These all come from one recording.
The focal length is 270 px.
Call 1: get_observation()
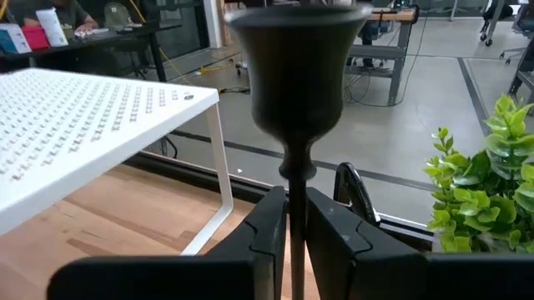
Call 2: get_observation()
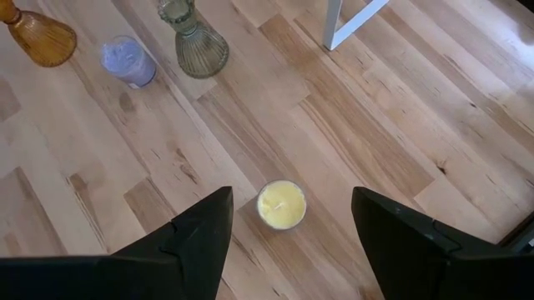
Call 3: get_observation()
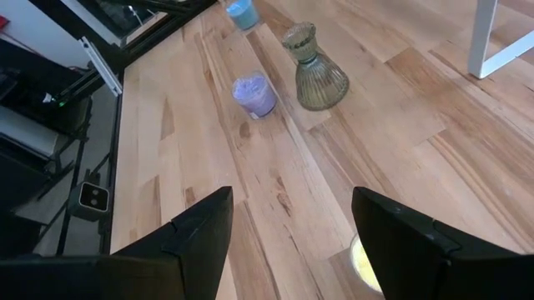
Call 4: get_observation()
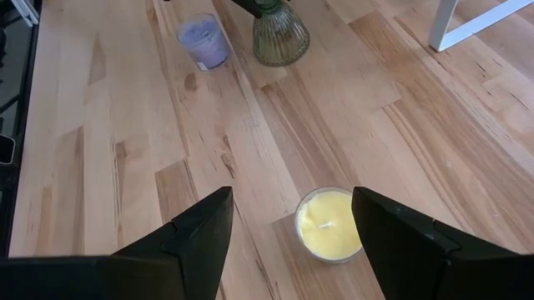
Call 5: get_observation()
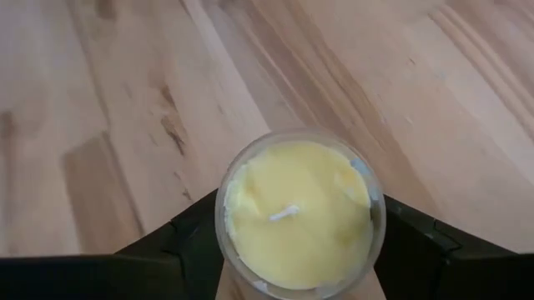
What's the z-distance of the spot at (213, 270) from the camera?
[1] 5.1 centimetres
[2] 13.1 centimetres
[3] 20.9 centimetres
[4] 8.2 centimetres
[4]
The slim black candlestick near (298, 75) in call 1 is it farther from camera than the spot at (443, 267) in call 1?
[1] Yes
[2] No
[1]
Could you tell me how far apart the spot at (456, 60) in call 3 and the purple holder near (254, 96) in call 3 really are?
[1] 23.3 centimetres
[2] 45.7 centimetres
[1]
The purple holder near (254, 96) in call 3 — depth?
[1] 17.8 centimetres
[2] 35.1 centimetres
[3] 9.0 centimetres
[2]
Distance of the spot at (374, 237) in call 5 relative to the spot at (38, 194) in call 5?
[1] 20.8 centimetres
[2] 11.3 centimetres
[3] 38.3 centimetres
[1]
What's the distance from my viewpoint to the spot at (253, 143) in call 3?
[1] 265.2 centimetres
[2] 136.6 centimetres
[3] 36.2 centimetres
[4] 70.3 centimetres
[3]
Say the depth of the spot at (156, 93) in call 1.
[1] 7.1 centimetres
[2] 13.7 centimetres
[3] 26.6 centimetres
[3]
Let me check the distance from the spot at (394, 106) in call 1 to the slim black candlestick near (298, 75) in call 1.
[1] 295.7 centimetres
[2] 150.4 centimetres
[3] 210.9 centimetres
[1]
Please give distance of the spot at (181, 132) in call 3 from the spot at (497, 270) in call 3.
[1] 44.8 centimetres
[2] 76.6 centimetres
[1]
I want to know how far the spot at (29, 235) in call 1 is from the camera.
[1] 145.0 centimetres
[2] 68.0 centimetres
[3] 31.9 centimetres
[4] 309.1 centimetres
[3]
